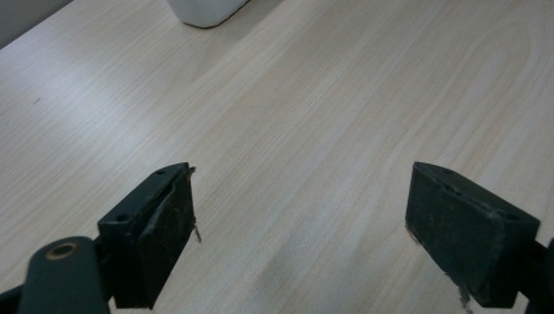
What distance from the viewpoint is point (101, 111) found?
23.8 cm

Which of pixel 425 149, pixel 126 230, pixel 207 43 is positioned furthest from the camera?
pixel 207 43

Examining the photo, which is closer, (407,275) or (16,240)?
(407,275)

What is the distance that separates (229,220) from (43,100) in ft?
0.82

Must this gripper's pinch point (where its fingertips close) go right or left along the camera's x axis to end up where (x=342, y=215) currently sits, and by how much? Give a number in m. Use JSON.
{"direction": "right", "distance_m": 0.023}

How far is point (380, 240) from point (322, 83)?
0.11 metres

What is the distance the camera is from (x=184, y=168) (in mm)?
97

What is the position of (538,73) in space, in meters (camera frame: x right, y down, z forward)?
(0.143, -0.046, 0.154)

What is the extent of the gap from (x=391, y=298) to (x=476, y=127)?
0.322 feet

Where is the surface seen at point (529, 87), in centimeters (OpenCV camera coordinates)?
(13.6, -3.8, 15.2)

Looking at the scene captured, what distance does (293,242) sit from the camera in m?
0.14

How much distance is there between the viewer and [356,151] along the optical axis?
157 millimetres

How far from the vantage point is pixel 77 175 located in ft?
0.66

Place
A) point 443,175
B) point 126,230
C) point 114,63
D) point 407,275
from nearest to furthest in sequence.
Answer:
point 126,230, point 443,175, point 407,275, point 114,63

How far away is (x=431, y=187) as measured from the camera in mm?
83

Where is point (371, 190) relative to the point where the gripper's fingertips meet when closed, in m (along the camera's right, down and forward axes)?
(0.038, 0.009, 0.028)

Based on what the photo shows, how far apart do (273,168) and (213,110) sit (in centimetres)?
7.1

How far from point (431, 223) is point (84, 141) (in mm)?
243

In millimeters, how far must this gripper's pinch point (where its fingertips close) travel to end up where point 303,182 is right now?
41

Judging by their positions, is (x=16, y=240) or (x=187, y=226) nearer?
(x=187, y=226)

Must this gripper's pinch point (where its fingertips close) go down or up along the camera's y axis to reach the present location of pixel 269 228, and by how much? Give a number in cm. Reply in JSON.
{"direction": "down", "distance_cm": 2.9}

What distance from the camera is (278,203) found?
0.15m

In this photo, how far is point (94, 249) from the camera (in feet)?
0.21

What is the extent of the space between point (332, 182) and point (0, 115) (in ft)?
1.09

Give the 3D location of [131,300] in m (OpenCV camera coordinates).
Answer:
(-0.035, 0.035, 0.068)

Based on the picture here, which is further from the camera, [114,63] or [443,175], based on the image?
[114,63]

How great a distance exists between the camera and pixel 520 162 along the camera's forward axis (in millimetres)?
131
